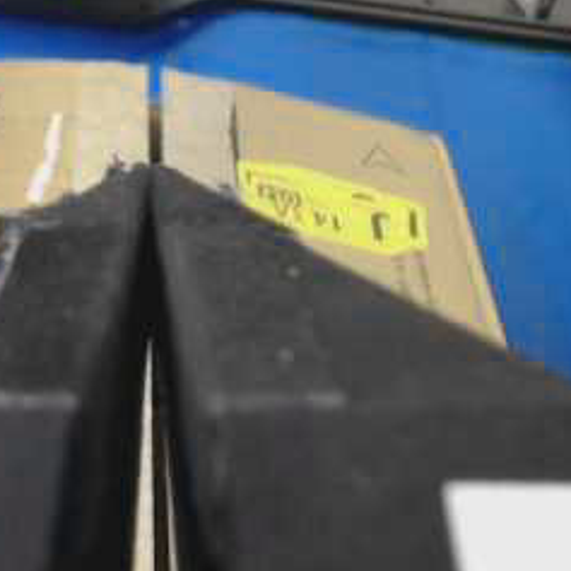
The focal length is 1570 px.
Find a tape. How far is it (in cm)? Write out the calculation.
Position in the image: (321, 208)
Edges: (240, 183), (427, 238)
Size in pixels = sqrt((427 - 240)^2 + (238 - 183)^2) = 195 px
Physical size: about 6.1 cm
Distance from the camera = focal length * physical size / size in pixels = 1570 * 6.1 / 195 = 49.1 cm
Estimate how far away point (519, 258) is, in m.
0.678
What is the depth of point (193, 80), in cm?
52.3
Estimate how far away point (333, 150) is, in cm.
51.1
